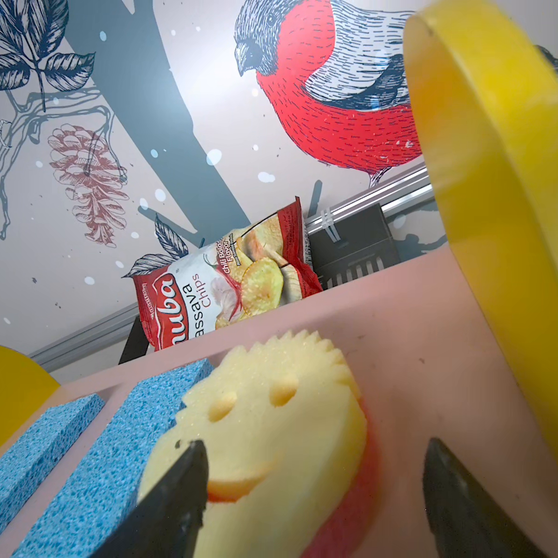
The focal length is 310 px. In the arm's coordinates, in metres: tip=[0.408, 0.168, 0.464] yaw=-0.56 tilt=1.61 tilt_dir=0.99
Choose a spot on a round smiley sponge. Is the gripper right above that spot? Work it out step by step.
Round smiley sponge: pixel (276, 417)
Spot straight below the gripper: (370, 544)
Error right in the image ≈ -0.021 m
Error up in the image ≈ 0.030 m
Image right, in the arm's axes = (cos(yaw), sin(yaw)) = (cos(-0.56), sin(-0.56)) = (0.847, -0.531)
Image up, in the arm's axes = (-sin(yaw), cos(yaw)) = (0.531, 0.847)
Move = error right × image right + error up × image up = -0.021 × (0.847, -0.531) + 0.030 × (0.531, 0.847) = (-0.002, 0.037) m
Goal = tip + move = (0.408, 0.168) + (-0.002, 0.037) = (0.406, 0.205) m
Length of the move = √((-0.002)² + 0.037²) = 0.037 m
Lined up (within 0.02 m)? 0.037 ≥ 0.02, so no
